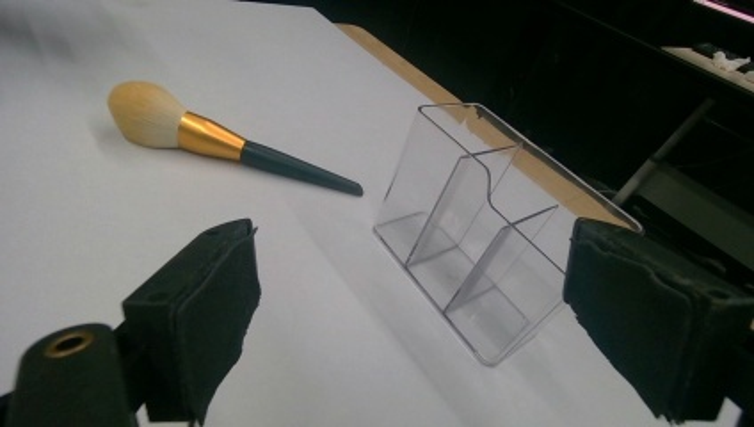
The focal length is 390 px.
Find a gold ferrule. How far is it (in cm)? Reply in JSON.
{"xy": [205, 137], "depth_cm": 28.4}
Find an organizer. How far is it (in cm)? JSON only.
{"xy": [486, 203], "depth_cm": 19.9}
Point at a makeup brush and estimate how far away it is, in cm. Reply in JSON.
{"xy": [155, 121], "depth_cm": 27.1}
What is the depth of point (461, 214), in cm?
21.6
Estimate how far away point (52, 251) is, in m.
0.21
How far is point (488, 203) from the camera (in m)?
0.20
